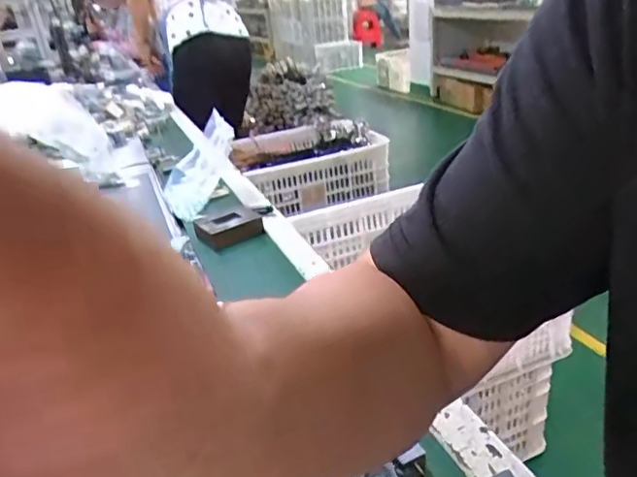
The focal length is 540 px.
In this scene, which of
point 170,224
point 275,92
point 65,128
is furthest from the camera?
point 275,92

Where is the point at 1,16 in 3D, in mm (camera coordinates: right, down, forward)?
(-1190, -833, 2034)

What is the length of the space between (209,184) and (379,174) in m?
0.788

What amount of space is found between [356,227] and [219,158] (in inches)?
14.93

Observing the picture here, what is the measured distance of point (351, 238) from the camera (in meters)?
1.186

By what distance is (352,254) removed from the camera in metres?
1.206

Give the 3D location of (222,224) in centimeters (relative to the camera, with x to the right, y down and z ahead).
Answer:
(-13.1, -1.9, 74.2)

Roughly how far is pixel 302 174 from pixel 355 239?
1.145 feet

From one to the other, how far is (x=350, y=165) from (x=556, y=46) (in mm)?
1282

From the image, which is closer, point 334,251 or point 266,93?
point 334,251

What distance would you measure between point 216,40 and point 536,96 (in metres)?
2.125

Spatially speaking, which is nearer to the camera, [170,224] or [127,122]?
[170,224]

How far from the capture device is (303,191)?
1.501 m

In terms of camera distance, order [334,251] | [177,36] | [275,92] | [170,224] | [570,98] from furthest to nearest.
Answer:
[275,92], [177,36], [334,251], [170,224], [570,98]

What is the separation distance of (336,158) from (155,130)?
481mm

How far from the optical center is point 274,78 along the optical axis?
2826mm

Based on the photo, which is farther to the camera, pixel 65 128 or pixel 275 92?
pixel 275 92

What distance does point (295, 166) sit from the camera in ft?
4.719

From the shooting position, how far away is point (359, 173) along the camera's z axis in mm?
1539

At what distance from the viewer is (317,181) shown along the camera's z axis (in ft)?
4.915

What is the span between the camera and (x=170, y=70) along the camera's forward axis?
84.25 inches

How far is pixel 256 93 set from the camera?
2.778 m

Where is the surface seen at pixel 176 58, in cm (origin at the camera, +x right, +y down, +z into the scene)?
(-56.5, -71.5, 215.0)
